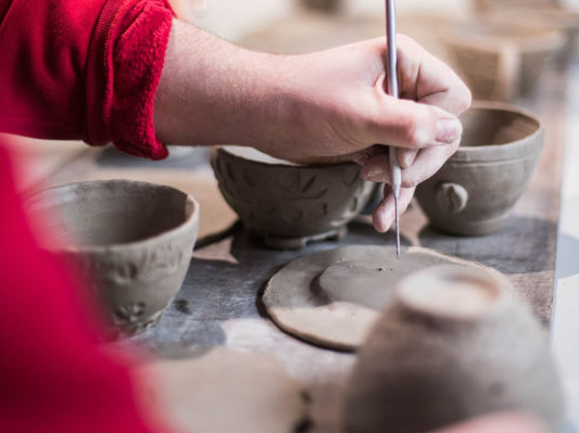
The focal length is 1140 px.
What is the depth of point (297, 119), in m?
0.68
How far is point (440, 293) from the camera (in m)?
0.54
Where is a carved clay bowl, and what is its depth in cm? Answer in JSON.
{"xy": [123, 244], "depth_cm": 59.2}
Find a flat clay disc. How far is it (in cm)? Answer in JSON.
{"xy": [342, 291], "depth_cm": 65.6}
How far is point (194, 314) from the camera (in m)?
0.66
